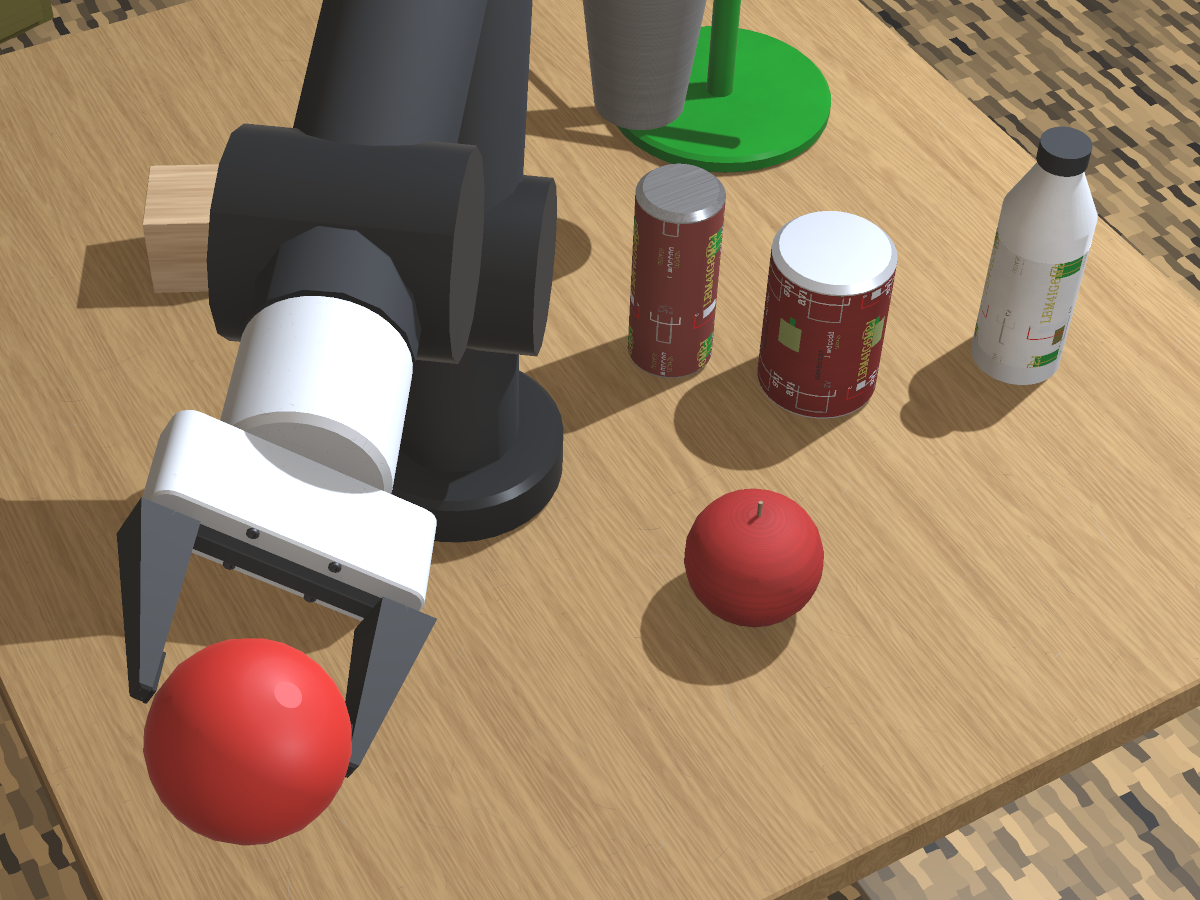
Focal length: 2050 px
The camera is separated from the can at (675, 269) by 1.21 m.
A string stretched from the surface at (663, 100) to the surface at (518, 475) would measure 0.26 m.
The direct distance between the bottle at (1037, 263) and the can at (675, 269) works out to 0.21 m.
Along the optical axis, the surface at (1025, 684) is offset behind the surface at (135, 530) by 0.38 m.
In this photo, of the bottle at (1037, 263) and the surface at (605, 122), the one closer to the camera is the bottle at (1037, 263).
The distance between the lens and the surface at (705, 188) is 1.20 m.
The surface at (663, 100) has a depth from the camera of 1.27 m.
The surface at (518, 475) lies at roughly 1.17 m from the camera.
